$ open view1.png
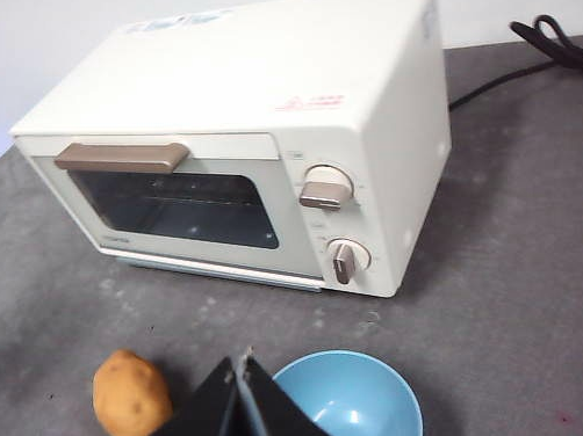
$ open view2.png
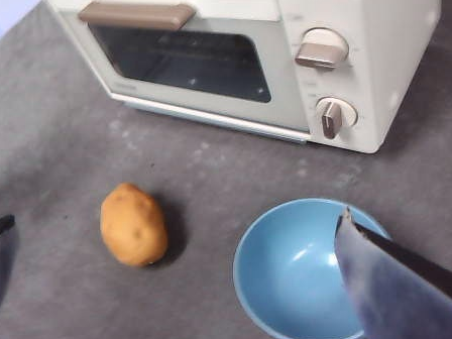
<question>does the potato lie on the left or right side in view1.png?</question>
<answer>left</answer>
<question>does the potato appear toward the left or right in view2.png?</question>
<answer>left</answer>
